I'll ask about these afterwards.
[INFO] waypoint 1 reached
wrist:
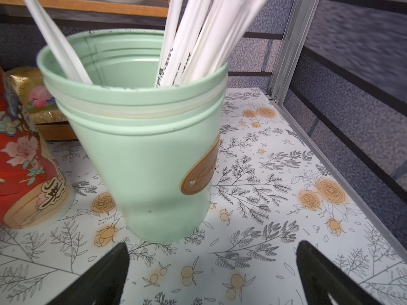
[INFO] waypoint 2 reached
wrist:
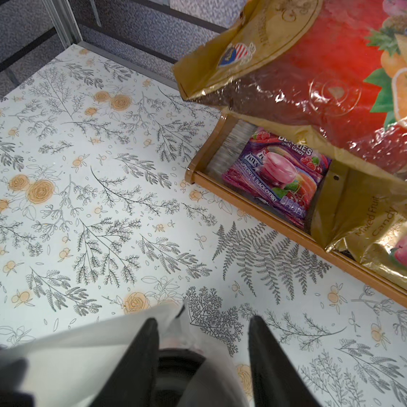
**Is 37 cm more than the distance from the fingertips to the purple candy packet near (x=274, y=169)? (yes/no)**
yes

